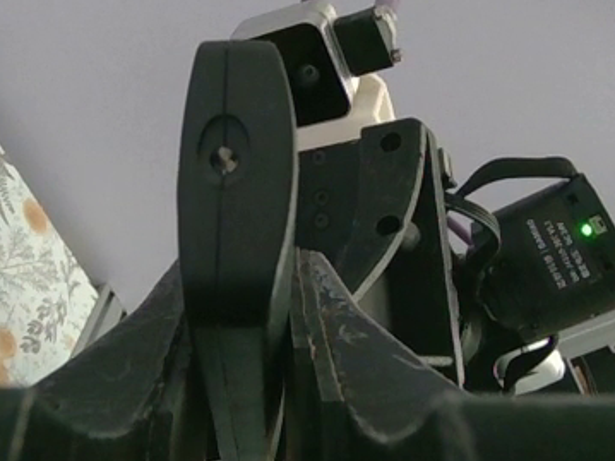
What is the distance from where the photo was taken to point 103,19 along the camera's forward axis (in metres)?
0.746

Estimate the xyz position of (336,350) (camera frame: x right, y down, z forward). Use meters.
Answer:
(0.003, 0.015, 0.092)

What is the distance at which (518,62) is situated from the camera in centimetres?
77.2

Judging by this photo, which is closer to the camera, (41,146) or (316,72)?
(316,72)

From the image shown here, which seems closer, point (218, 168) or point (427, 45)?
point (218, 168)

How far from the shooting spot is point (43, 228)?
2.588 ft

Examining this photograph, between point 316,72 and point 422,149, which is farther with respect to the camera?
point 316,72

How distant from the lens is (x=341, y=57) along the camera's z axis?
0.900 feet

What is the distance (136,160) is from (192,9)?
181 millimetres

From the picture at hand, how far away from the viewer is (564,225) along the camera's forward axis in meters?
0.299

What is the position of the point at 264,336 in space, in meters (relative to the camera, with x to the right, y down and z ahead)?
(-0.005, 0.012, 0.089)

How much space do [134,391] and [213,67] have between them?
0.038 metres

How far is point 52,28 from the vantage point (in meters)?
0.749

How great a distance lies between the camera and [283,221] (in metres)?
0.084

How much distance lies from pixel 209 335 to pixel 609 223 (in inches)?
9.54

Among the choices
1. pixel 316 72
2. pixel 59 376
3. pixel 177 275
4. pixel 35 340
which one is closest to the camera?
pixel 59 376

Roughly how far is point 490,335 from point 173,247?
591 mm

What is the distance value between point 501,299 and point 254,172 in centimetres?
23.9

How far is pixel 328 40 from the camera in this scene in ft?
0.876

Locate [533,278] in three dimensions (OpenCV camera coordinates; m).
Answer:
(0.089, 0.019, 0.300)

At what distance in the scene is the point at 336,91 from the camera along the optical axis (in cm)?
27.3

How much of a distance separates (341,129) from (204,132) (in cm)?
19.5

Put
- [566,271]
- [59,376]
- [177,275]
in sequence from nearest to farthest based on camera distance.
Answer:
[59,376]
[177,275]
[566,271]
